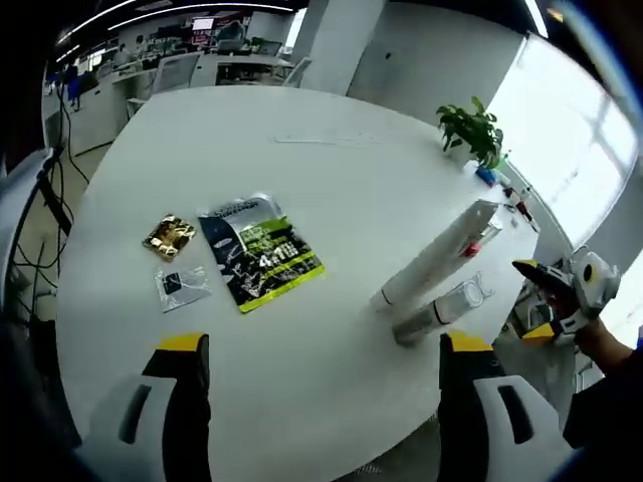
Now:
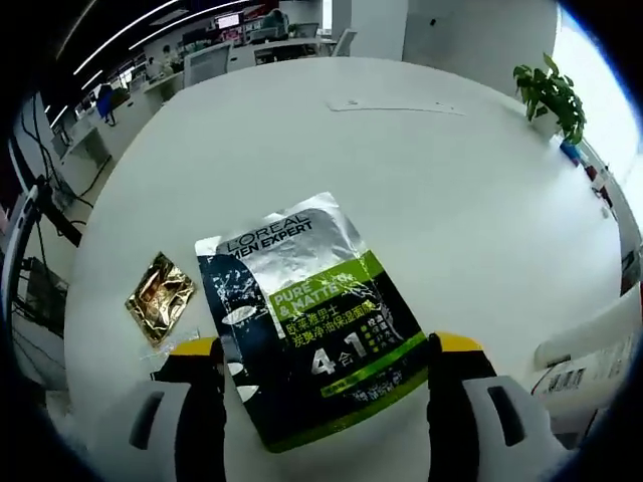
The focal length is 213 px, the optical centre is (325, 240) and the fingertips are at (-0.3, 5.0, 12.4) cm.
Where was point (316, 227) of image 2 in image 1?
[260, 206]
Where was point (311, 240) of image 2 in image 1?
[258, 211]
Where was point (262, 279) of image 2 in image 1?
[235, 227]
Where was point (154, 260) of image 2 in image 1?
[165, 217]
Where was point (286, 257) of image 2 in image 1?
[246, 218]
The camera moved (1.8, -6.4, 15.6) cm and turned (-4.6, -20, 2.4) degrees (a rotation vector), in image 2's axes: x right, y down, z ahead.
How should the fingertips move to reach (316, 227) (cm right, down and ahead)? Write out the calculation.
Same point in image 1: (260, 206)
Lens distortion: small
Without the rotation = (260, 206) rotated by (4.6, 20, -2.4) degrees = (334, 191)
Parallax in y = 191 - 227 = -36 px
Pixels from centre = 191 - 240 = -49 px
Depth = (focal length * move down - pixels from centre * move ahead) / parallax = (213 * (-6.4) - (-49) * 15.6) / (-36) = (-1363.2 - (-764.4)) / (-36) = -598.8 / (-36) = 16.6 cm
Right of the camera = (x - centre x) * depth / focal length = (316 - 325) * 16.6 / 213 = -0.7 cm
Down from the camera = (y - centre y) * depth / focal length = (227 - 240) * 16.6 / 213 = -1.0 cm
From the fingertips = (right, down, depth) - fingertips = (-0.7, -1.0, 16.6) - (-0.3, 5.0, 12.4) = (-0.4, -6.0, 4.2) cm
Is that point where the fingertips would close? no
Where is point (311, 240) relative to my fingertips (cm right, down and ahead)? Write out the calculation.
Same point in image 1: (258, 211)
Lens distortion: small
Without the rotation = (258, 211) rotated by (4.6, 20, -2.4) degrees = (333, 196)
Parallax in y = 196 - 240 = -44 px
Pixels from centre = 196 - 240 = -44 px
Depth = (focal length * move down - pixels from centre * move ahead) / parallax = (213 * (-6.4) - (-44) * 15.6) / (-44) = (-1363.2 - (-686.4)) / (-44) = -676.8 / (-44) = 15.4 cm
Right of the camera = (x - centre x) * depth / focal length = (311 - 325) * 15.4 / 213 = -1.0 cm
Down from the camera = (y - centre y) * depth / focal length = (240 - 240) * 15.4 / 213 = 0.0 cm
From the fingertips = (right, down, depth) - fingertips = (-1.0, 0.0, 15.4) - (-0.3, 5.0, 12.4) = (-0.7, -5.0, 3.0) cm
Is that point where the fingertips would close? no
